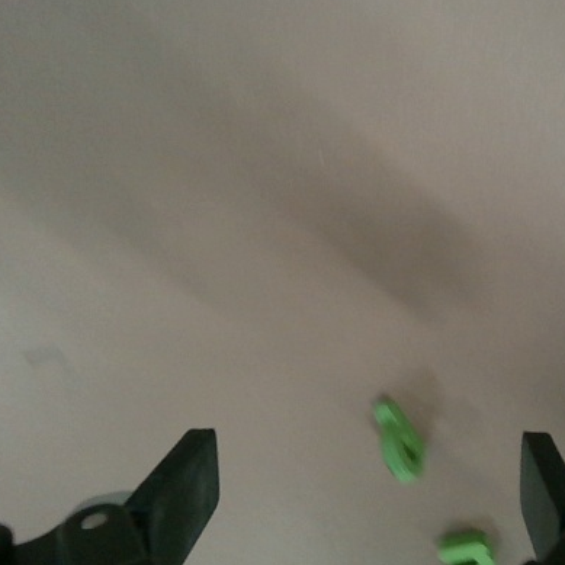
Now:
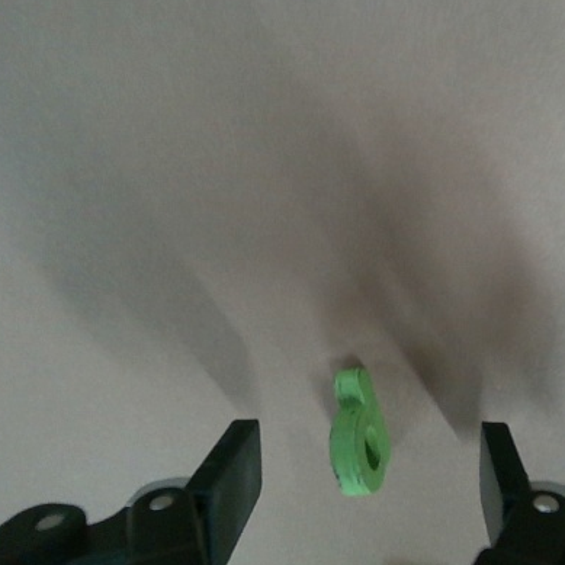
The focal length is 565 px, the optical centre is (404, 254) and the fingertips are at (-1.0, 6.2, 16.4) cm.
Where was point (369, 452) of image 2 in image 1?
[408, 451]
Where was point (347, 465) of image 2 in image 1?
[395, 461]
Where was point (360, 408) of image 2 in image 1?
[395, 425]
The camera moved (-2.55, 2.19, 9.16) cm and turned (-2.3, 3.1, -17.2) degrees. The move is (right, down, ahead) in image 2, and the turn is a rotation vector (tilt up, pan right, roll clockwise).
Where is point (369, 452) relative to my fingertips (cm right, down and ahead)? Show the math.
Same point in image 1: (408, 451)
Lens distortion: small
Without the rotation = (408, 451) rotated by (2.3, -3.1, 17.2) degrees = (323, 415)
Parallax in x = 323 - 369 = -46 px
Pixels from centre = 323 - 404 = -81 px
Depth = (focal length · move right - pixels from centre · move ahead) / parallax = (565 · (-2.55) - (-81) · 9.16) / (-46) = (-1440.75 - (-741.96)) / (-46) = -698.79 / (-46) = 15.2 cm
Right of the camera = (x - centre x) · depth / focal length = (369 - 404) · 15.2 / 565 = -0.9 cm
Down from the camera = (y - centre y) · depth / focal length = (452 - 254) · 15.2 / 565 = 5.3 cm
Offset = (right, down, depth) - fingertips = (-0.9, 5.3, 15.2) - (-1.0, 6.2, 16.4) = (0.1, -0.9, -1.2) cm
Between the fingers? yes
